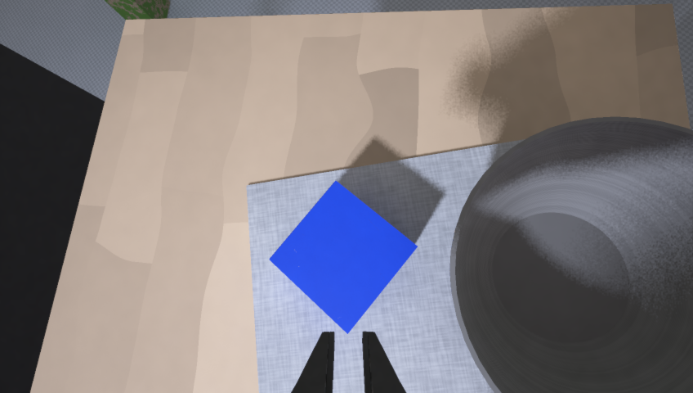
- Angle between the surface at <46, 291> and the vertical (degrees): 0
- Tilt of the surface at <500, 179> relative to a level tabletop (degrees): 62
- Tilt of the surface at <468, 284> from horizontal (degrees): 55
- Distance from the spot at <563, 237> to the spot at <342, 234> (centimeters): 16
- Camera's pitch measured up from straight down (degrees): 14
